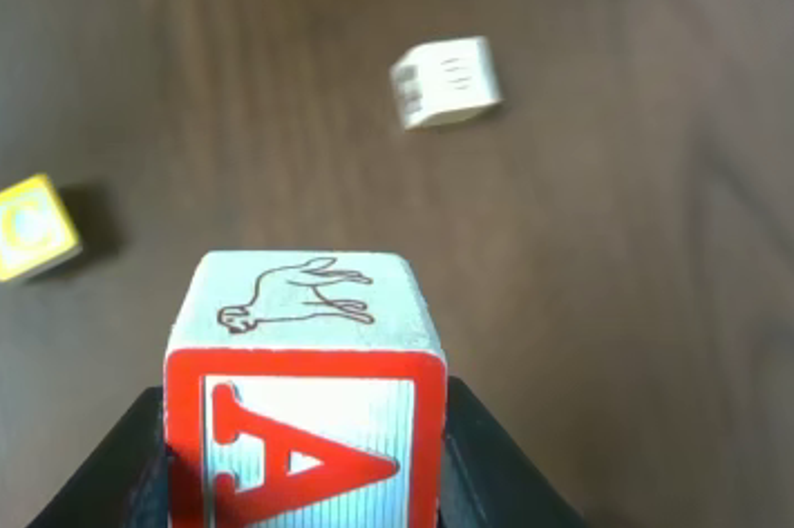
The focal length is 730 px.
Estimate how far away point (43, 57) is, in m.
0.30
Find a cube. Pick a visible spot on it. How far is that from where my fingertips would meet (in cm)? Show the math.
Where the fingertips would meet: at (289, 442), depth ≈ 9.5 cm
Cube: at (305, 365), depth ≈ 7.2 cm
Forward = object depth − fingertip depth = 7.2 − 9.5 = -2.3 cm
Right of the fingertips ≈ 0.2 cm
Down from the fingertips ≈ -1.6 cm
Straight-line distance = √(forward² + right² + down²) = √((-2.3)² + 0.2² + (-1.6)²) = 2.8 cm
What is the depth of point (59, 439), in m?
0.28
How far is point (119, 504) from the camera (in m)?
0.07
